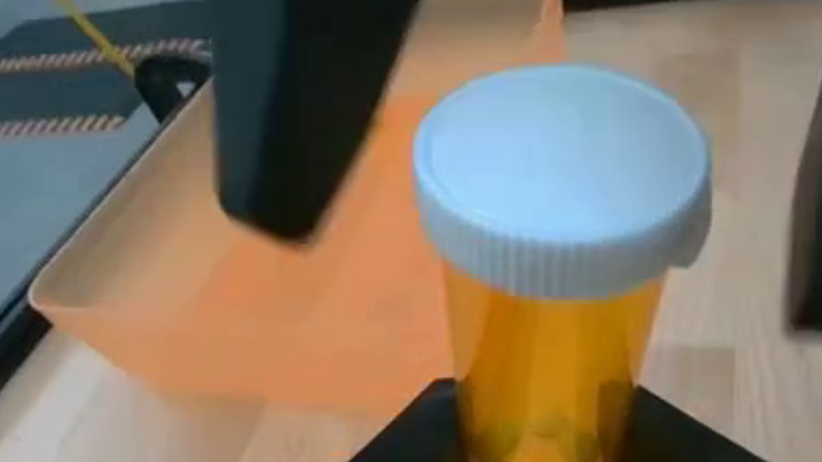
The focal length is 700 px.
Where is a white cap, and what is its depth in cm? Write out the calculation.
Pixel: (559, 147)
Opposite edges: (417, 181), (708, 181)
Span in the image = 708 − 417 = 291 px
True span ≈ 2.4 cm
Depth = focal length × true span / span in the image = 700 × 2.4 / 291 = 5.8 cm
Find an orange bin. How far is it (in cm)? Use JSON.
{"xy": [218, 331], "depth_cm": 24.7}
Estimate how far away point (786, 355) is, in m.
0.26
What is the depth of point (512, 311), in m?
0.06
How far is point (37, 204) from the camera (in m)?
2.26
